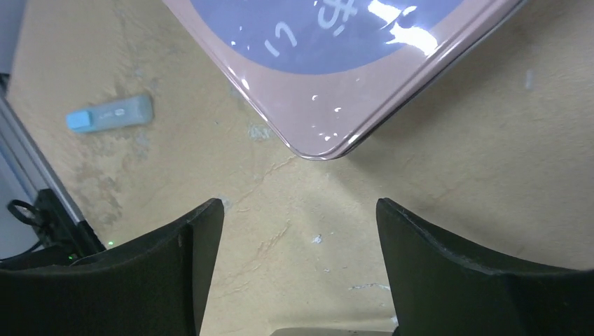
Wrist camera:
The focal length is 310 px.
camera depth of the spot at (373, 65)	4.7 inches
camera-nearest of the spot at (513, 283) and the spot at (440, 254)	the spot at (513, 283)
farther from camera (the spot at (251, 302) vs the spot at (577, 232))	the spot at (251, 302)
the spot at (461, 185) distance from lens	6.6 inches
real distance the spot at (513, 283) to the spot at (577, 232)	5.3 inches
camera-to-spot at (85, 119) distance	11.6 inches
